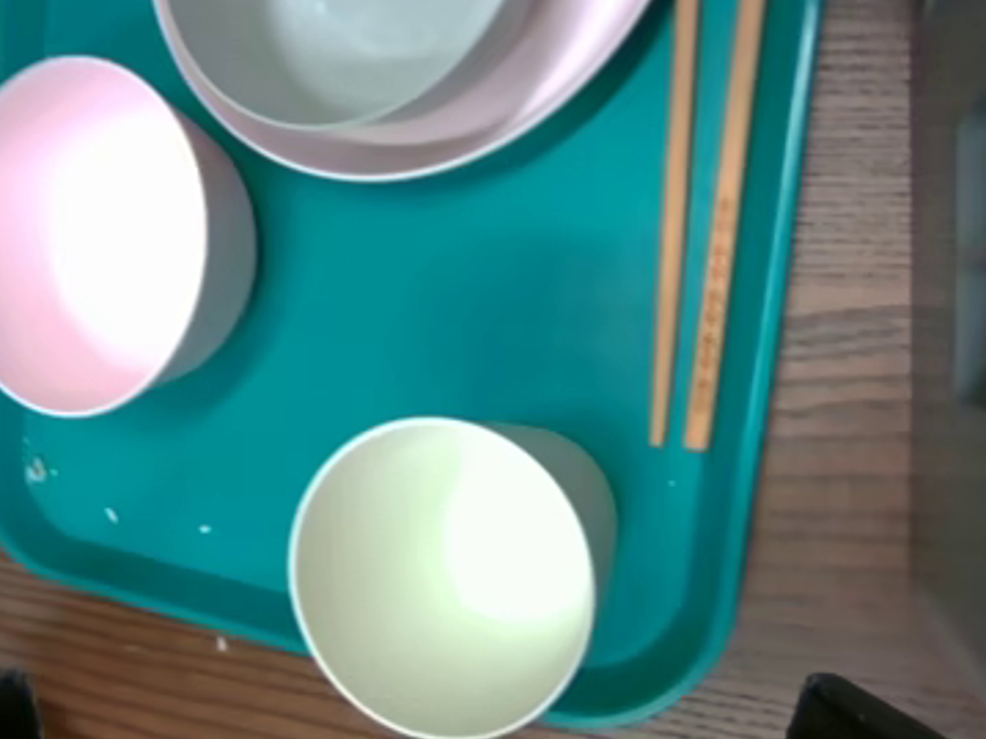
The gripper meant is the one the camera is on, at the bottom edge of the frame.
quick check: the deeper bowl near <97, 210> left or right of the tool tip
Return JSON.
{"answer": "left"}

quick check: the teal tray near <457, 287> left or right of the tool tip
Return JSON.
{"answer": "right"}

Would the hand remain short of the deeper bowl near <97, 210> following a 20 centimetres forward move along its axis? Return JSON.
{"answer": true}

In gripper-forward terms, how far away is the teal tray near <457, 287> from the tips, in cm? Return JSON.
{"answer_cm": 20.7}

